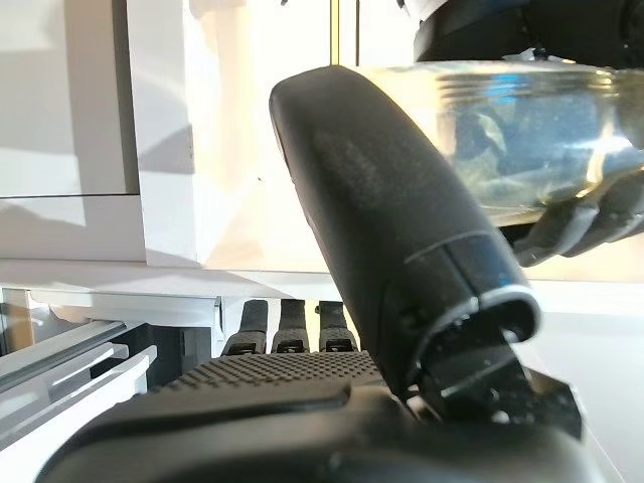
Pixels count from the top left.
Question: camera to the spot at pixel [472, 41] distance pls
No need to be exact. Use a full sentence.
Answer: The camera sees the spot at pixel [472, 41] at a depth of 16 centimeters.

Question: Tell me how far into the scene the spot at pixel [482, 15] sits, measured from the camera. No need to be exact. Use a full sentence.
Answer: The spot at pixel [482, 15] has a depth from the camera of 15 centimeters.

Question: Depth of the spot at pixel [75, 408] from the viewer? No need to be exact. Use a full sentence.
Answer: In camera coordinates, the spot at pixel [75, 408] has a depth of 23 centimeters.

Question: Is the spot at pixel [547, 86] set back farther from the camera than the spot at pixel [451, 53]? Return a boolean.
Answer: false

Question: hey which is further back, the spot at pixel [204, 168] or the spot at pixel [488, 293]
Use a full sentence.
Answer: Of the spot at pixel [204, 168] and the spot at pixel [488, 293], the one with the larger depth is the spot at pixel [204, 168].

